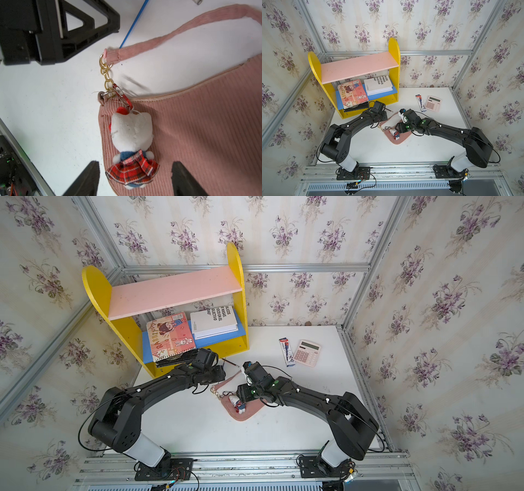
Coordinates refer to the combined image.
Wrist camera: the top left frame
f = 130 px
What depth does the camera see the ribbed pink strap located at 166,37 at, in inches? About 7.7 in.
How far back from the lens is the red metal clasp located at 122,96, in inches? About 7.8 in.
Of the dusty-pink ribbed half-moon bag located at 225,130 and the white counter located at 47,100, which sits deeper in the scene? The white counter.
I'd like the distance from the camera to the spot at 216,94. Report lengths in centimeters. About 15.5 cm.
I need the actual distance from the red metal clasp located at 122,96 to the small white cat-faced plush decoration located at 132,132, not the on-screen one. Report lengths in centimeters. About 6.1 cm.
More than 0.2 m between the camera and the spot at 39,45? Nope.
